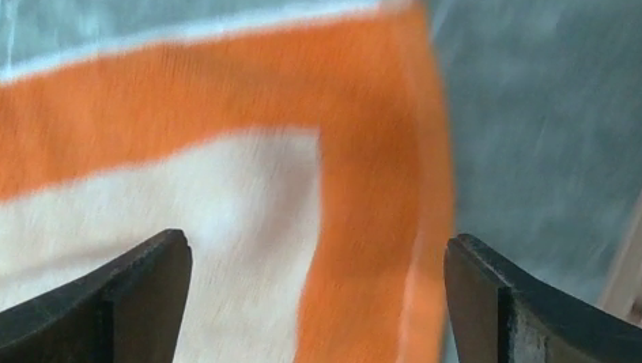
Are the camera and the spot at 154,146 more than 30 cm apart? Write 1 for yes and 0 for no.
Answer: 0
Are the camera and the spot at 303,360 more than 40 cm apart? Write 1 for yes and 0 for no.
Answer: 0
Are the camera and the spot at 623,29 more than 40 cm apart? Write 1 for yes and 0 for no.
Answer: 0
Are the camera and the spot at 336,104 more than 10 cm apart? Write 1 for yes and 0 for no.
Answer: 1
